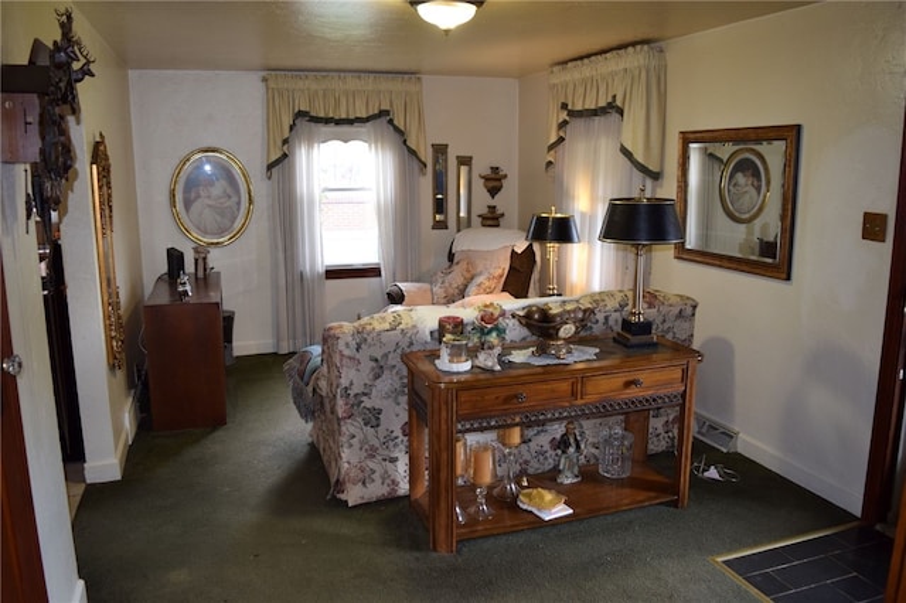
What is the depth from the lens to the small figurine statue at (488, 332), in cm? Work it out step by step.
Edge pixels: (491, 302), (488, 370)
Actual span parallel to the image plane ≈ 28.6 cm
Apparent span = √((491 - 488)² + (370 - 302)²) = 68 px
Focal length ≈ 690 px
Depth = focal length · actual span / apparent span = 690 · 28.6 / 68 = 290.2 cm
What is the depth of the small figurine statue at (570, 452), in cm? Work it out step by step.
Edge pixels: (569, 421), (569, 484)
Actual span parallel to the image plane ≈ 31.0 cm
Apparent span = 484 - 421 = 63 px
Depth = focal length · actual span / apparent span = 690 · 31.0 / 63 = 339.5 cm
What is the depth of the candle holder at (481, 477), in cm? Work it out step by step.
Edge pixels: (483, 443), (482, 519)
Actual span parallel to the image plane ≈ 34.7 cm
Apparent span = √((483 - 482)² + (519 - 443)²) = 76 px
Depth = focal length · actual span / apparent span = 690 · 34.7 / 76 = 315.0 cm
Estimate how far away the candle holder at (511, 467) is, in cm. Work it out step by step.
Edge pixels: (510, 426), (508, 501)
Actual span parallel to the image plane ≈ 35.3 cm
Apparent span = √((510 - 508)² + (501 - 426)²) = 75 px
Depth = focal length · actual span / apparent span = 690 · 35.3 / 75 = 324.8 cm
